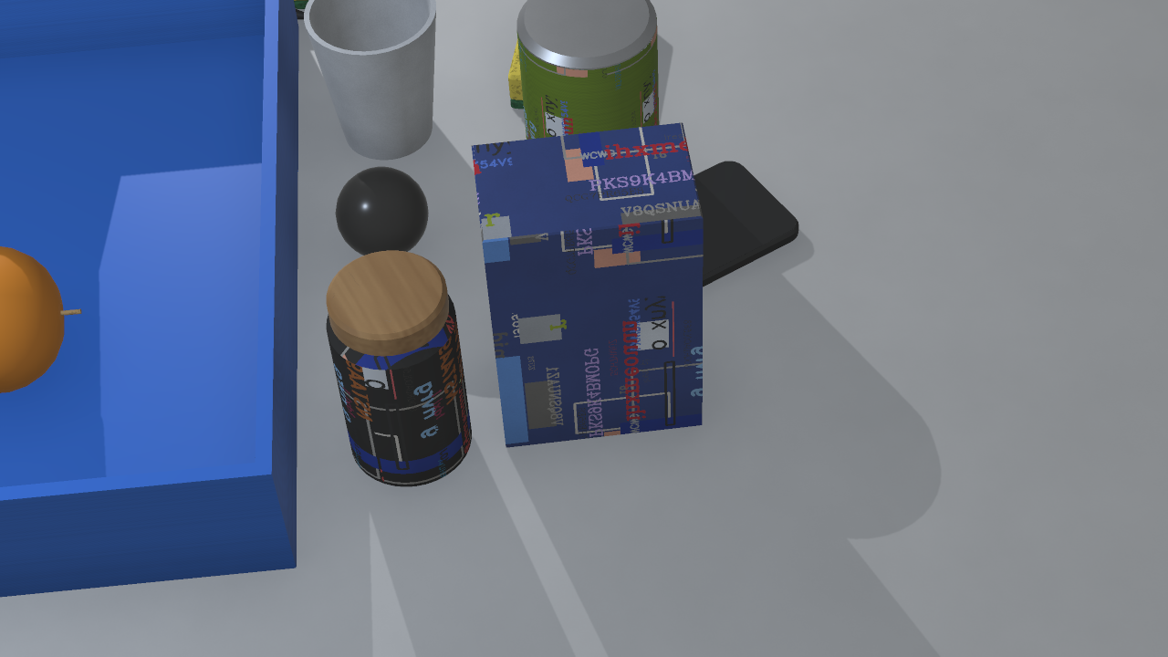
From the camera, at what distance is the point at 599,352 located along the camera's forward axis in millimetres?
968

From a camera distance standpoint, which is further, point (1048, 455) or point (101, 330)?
point (101, 330)

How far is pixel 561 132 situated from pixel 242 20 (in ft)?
0.825

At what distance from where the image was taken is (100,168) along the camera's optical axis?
1157mm

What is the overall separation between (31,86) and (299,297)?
0.247 metres

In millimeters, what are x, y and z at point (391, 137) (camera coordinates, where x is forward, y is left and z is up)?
(1140, 109, 108)

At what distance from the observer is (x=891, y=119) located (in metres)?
1.160

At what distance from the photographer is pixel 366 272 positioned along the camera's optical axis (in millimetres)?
941

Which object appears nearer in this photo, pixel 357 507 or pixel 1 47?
pixel 357 507

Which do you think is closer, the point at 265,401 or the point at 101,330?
the point at 265,401

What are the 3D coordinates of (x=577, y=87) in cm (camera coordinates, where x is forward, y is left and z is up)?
(105.2, 0.4, 12.5)

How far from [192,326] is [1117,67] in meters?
0.552

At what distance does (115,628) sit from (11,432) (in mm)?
137

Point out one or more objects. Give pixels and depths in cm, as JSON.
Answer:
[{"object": "jar", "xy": [399, 368], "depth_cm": 92.8}, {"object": "ball", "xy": [381, 211], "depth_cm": 106.8}]

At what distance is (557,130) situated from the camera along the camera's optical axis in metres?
1.081

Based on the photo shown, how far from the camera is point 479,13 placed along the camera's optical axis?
4.060 ft

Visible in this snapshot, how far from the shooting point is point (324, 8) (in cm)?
112.5

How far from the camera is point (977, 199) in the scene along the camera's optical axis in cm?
111.6
